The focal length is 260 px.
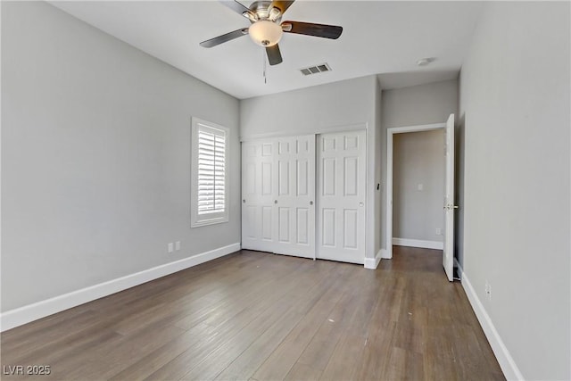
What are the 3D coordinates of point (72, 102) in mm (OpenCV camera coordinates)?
(-2150, -892, 2592)

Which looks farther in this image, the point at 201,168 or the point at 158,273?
the point at 201,168

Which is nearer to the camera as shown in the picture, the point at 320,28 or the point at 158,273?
the point at 320,28

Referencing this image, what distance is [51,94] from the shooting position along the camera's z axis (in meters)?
2.44

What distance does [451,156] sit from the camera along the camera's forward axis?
130 inches

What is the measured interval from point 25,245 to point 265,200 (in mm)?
3220

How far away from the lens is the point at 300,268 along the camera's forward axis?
3.91 meters

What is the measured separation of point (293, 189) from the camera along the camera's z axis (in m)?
4.59

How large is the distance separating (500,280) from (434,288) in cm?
139

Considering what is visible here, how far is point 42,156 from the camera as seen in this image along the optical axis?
2.38m

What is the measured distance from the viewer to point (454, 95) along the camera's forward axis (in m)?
4.00

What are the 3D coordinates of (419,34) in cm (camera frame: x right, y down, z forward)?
(147, -171, 282)

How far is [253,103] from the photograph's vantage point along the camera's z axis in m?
4.89

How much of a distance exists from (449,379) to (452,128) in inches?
114

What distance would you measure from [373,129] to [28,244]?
419 centimetres

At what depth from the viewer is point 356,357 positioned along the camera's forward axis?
1829mm

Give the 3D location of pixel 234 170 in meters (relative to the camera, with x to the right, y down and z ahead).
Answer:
(-0.98, -0.37, 4.89)

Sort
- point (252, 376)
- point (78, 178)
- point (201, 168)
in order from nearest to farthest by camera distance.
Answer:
1. point (252, 376)
2. point (78, 178)
3. point (201, 168)

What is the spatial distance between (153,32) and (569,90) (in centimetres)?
346

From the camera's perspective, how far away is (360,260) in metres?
4.04

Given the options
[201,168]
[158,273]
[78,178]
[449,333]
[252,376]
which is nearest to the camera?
[252,376]

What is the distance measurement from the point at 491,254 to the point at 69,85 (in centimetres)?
417

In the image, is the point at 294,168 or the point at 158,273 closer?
the point at 158,273
